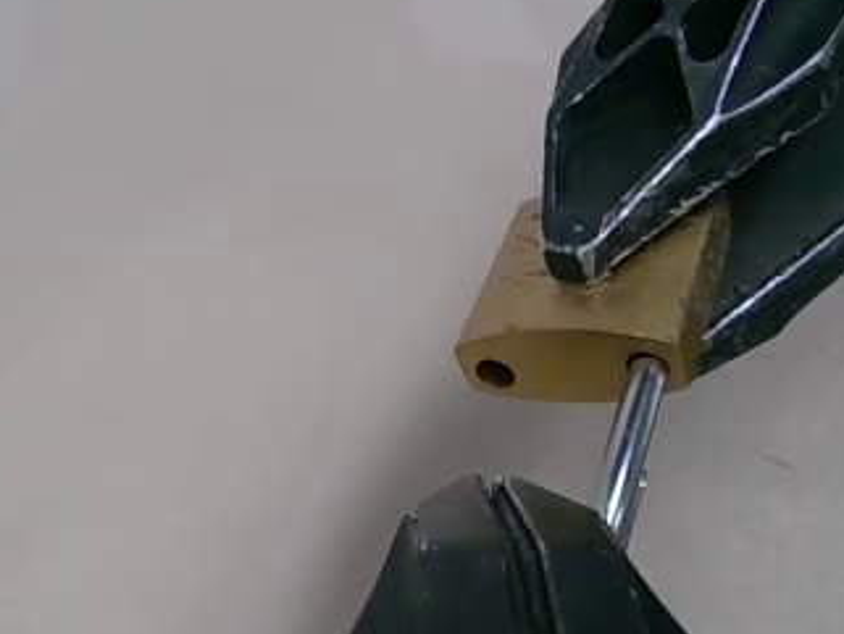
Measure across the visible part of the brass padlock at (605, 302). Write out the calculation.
Actual size ≈ 2.2 cm
Endpoints: (474, 302), (705, 302)
Size in pixels = 705 - 474 = 231 px
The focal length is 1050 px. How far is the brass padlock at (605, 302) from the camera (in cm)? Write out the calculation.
Depth = focal length × actual size / size in pixels = 1050 × 2.2 / 231 = 10.0 cm
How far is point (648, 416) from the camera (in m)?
0.098
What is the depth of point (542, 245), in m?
0.098
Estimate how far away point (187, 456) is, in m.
0.293
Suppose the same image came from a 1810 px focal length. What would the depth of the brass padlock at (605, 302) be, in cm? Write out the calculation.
Depth = focal length × actual size / size in pixels = 1810 × 2.2 / 231 = 17.2 cm
